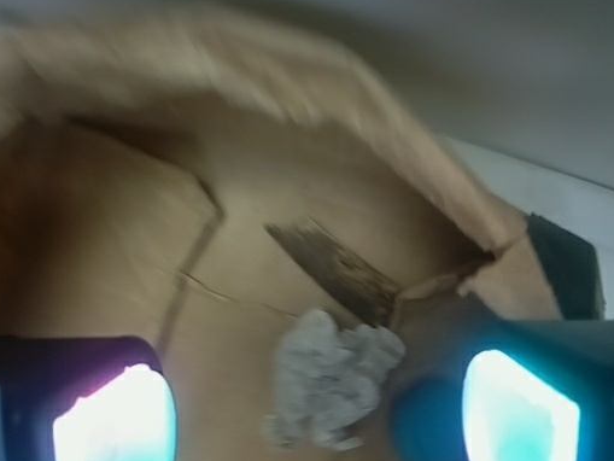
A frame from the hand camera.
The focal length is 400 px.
Point (253, 351) lies at roughly 7.6 inches from the camera.
Seen from the camera, point (280, 53) lies at a depth of 3.6 inches.
The scene depth at point (47, 122) is 7.4 inches.
In this image, the depth of point (23, 149) is roughly 7.1 inches.
From the lens, point (146, 290) is about 7.5 inches away.
As far as I can tell, point (153, 322) is 7.5 inches from the camera.
Straight-line distance, point (253, 351) to point (88, 118): 5.5 inches.
The distance from the camera to point (88, 118) is 7.3 inches.
